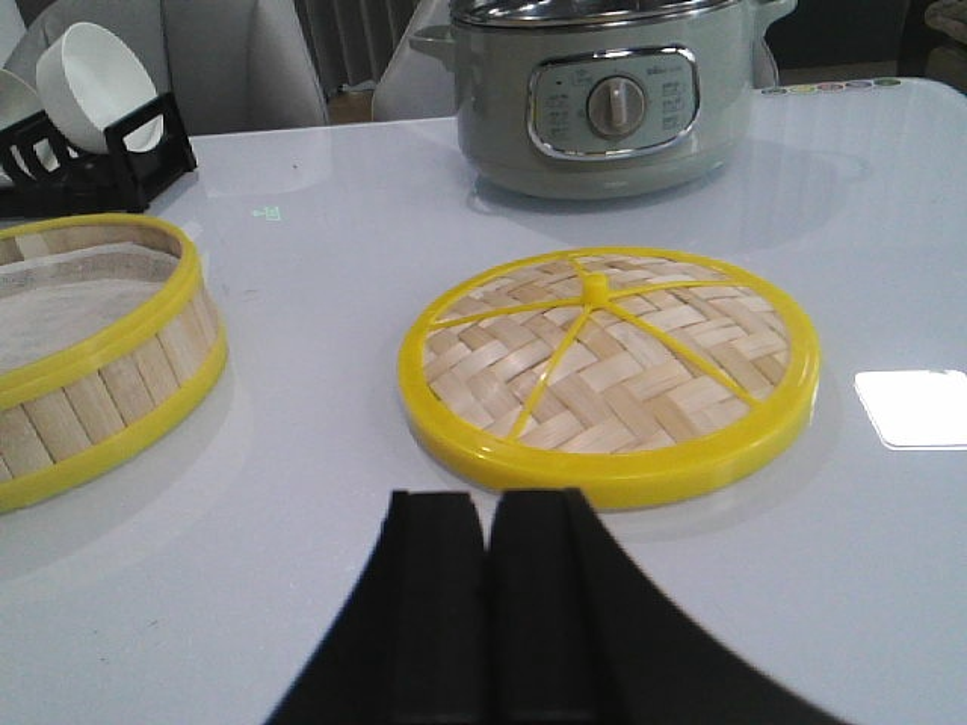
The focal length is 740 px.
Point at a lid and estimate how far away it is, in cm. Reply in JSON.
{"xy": [636, 376], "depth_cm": 35.3}
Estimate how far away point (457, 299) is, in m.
0.46
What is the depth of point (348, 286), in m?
0.53
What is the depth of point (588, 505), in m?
0.11
